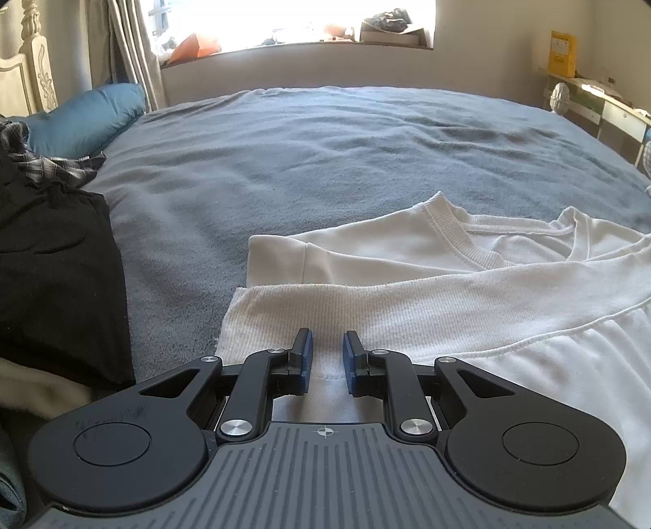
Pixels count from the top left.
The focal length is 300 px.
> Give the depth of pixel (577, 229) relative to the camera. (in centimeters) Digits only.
23.5
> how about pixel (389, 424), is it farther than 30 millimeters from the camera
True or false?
True.
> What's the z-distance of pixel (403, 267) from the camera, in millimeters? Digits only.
199
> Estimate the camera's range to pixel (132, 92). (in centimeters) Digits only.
70.9
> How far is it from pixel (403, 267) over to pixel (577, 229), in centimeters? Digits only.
21.6
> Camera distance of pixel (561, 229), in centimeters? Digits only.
24.4
